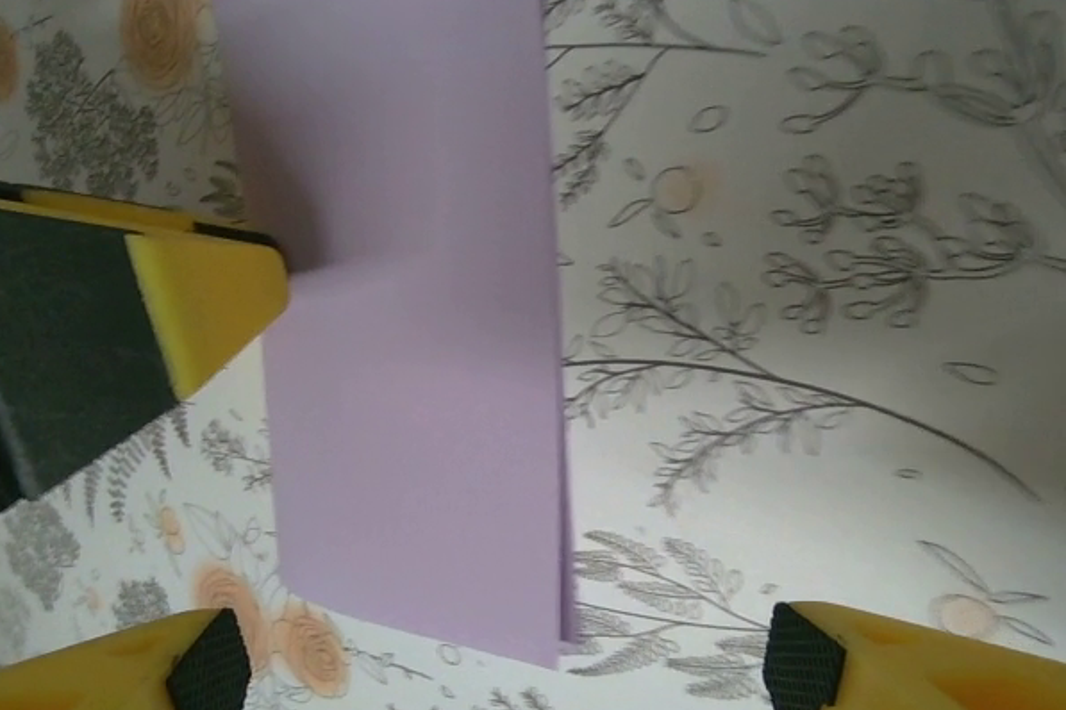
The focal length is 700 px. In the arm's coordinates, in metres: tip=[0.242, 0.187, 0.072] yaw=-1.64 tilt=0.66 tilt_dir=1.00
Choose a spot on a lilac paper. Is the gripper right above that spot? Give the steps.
Lilac paper: at (384, 65)
Where the gripper would land: (672, 510)
Error right in the image ≈ -0.071 m
Error up in the image ≈ 0.098 m
Image right, in the arm's axes = (cos(yaw), sin(yaw)) = (cos(-1.64), sin(-1.64)) = (-0.069, -0.998)
Image up, in the arm's axes = (-sin(yaw), cos(yaw)) = (0.998, -0.069)
Move = error right × image right + error up × image up = -0.071 × (-0.069, -0.998) + 0.098 × (0.998, -0.069) = (0.103, 0.064) m
Goal = tip + move = (0.242, 0.187) + (0.103, 0.064) = (0.345, 0.251) m
Length of the move = √(0.103² + 0.064²) = 0.121 m
Lined up (within 0.02 m)? 0.121 ≥ 0.02, so no
